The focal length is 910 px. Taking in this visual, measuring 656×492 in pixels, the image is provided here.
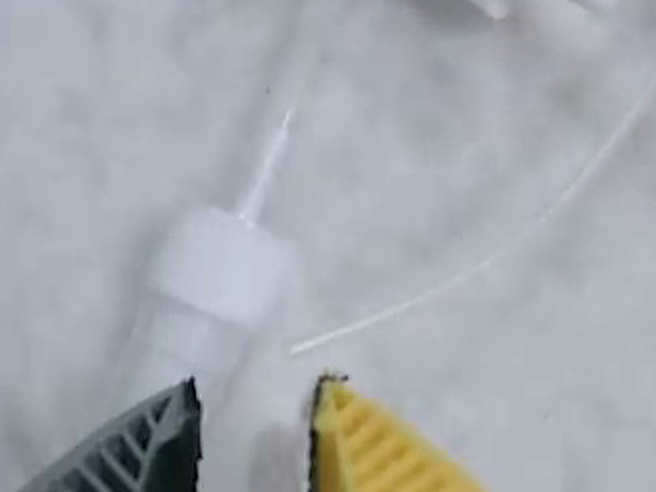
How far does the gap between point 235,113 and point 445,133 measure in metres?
0.039

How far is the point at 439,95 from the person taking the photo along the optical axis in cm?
16.5

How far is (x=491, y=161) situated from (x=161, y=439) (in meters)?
0.078

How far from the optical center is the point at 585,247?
0.506 ft

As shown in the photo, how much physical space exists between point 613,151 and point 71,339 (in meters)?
0.101

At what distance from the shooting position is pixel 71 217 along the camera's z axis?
16.9 cm

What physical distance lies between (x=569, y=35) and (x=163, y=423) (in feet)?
0.324

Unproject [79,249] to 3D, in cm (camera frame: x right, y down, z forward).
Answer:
(-4.7, 0.1, 16.8)

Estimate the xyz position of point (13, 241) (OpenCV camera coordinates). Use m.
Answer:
(-0.060, -0.001, 0.169)

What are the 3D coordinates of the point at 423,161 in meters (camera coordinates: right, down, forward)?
(0.017, -0.015, 0.162)

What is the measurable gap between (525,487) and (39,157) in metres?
0.107

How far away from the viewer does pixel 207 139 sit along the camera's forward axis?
0.559 ft

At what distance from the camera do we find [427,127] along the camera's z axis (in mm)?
164

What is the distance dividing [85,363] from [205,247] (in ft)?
0.101

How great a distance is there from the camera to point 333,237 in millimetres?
161

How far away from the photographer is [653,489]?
0.144 m

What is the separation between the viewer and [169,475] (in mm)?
115

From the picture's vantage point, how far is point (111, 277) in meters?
0.166
